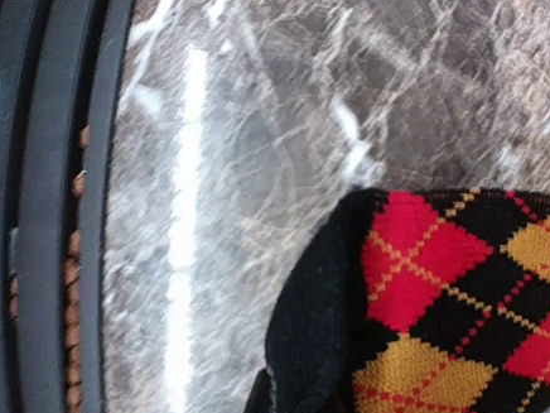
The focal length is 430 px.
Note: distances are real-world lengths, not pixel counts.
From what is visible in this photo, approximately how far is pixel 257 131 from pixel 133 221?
52mm

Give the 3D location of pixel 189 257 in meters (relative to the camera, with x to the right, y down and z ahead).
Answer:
(-0.028, 0.017, 0.142)

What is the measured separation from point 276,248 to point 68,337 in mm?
87

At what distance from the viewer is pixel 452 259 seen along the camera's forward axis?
5.07 inches

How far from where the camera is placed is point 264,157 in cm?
14.2

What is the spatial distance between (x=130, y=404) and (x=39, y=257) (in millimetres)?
65

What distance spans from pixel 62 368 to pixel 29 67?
4.73 inches

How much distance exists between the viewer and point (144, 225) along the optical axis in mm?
144

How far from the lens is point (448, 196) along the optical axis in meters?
0.131

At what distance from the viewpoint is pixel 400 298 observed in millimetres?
129

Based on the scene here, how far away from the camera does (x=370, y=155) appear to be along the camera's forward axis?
0.139m

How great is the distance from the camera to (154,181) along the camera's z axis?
144 millimetres

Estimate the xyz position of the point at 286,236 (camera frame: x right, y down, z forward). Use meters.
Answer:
(0.004, 0.010, 0.139)

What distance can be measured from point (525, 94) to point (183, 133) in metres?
0.122

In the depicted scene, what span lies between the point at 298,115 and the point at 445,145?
0.051 m

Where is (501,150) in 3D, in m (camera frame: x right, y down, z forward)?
(0.078, -0.020, 0.135)

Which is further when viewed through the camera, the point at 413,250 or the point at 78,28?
the point at 78,28

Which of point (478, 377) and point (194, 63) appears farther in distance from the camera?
point (194, 63)

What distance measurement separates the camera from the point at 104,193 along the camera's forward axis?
0.146m

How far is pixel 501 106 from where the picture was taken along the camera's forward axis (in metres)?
0.136
